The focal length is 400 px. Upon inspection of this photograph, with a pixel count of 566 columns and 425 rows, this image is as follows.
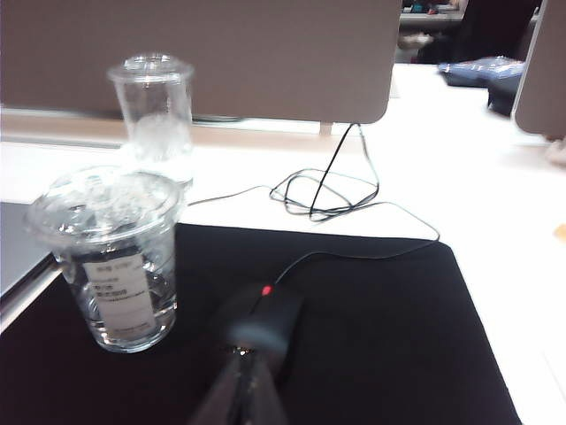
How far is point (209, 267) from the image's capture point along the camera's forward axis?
373 mm

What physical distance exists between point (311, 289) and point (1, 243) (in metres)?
0.294

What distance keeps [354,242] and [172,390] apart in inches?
8.79

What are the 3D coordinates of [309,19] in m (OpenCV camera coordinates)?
(0.033, -0.289, 0.608)

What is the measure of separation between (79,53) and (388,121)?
1.883 ft

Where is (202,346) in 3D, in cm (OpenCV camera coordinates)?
(-5.7, 9.0, 26.8)

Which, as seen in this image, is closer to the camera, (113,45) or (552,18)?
(552,18)

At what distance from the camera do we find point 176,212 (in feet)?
0.838

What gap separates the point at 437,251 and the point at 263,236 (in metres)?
0.174

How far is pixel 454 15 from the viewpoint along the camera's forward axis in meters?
3.311

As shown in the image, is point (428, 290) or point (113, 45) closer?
point (428, 290)

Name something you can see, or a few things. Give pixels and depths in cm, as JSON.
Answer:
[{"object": "coffee cup", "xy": [114, 260], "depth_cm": 24.0}, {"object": "mouse", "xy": [257, 323], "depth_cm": 27.4}]

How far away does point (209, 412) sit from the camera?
7.8cm

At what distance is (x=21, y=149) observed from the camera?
643 mm

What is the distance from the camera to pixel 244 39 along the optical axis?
642 mm

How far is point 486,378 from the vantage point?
0.890 feet

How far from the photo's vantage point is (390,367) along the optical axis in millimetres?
277

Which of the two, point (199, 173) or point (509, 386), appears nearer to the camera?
point (509, 386)
